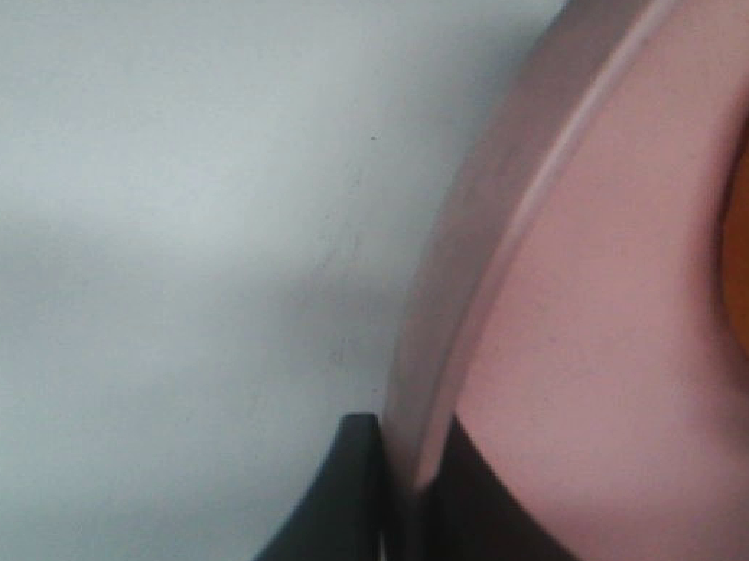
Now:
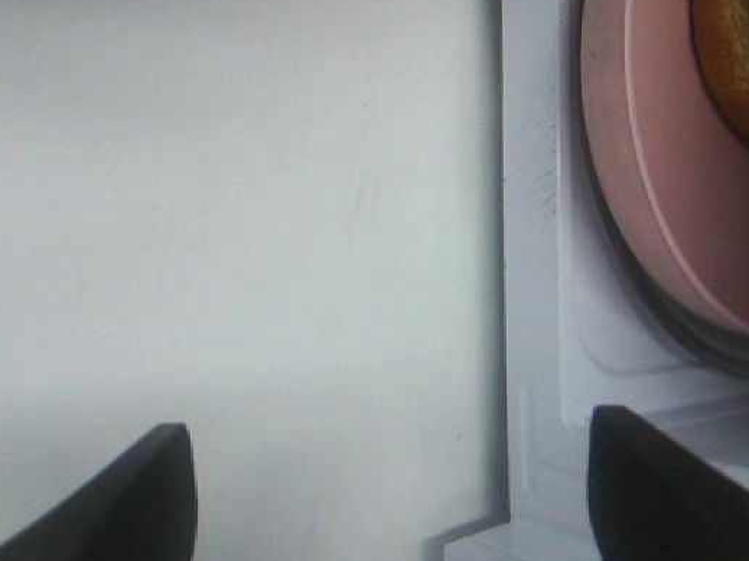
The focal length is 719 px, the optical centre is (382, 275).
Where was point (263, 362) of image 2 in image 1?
[142, 436]
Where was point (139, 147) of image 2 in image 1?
[30, 140]
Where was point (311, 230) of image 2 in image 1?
[250, 283]
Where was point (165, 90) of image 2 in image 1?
[88, 69]
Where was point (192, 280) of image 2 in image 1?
[67, 323]
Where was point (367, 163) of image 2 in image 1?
[349, 213]
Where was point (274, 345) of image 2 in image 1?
[163, 417]
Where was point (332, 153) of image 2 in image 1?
[306, 193]
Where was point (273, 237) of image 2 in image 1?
[196, 285]
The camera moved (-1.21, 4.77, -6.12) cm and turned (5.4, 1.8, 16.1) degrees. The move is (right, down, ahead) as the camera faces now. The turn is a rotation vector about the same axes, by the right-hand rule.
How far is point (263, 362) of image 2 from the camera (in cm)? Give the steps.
Match in image 1: (142, 436)
Lens distortion: small
Corrected for the turn = (142, 436) rotated by (-5.4, -1.8, -16.1) degrees = (175, 577)
Parallax in y = 577 − 362 = 215 px
Pixels from centre = 577 − 275 = 302 px
Depth = (focal length × move down − pixels from centre × move ahead) / parallax = (719 × 4.77 − 302 × (-6.12)) / 215 = (3429.63 − (-1848.24)) / 215 = 5277.87 / 215 = 24.5 cm
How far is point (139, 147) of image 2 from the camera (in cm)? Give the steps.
Match in image 1: (30, 140)
Lens distortion: small
Corrected for the turn = (30, 140) rotated by (-5.4, -1.8, -16.1) degrees = (-10, 313)
Parallax in y = 313 − 147 = 166 px
Pixels from centre = 313 − 275 = 38 px
Depth = (focal length × move down − pixels from centre × move ahead) / parallax = (719 × 4.77 − 38 × (-6.12)) / 166 = (3429.63 − (-232.56)) / 166 = 3662.19 / 166 = 22.1 cm
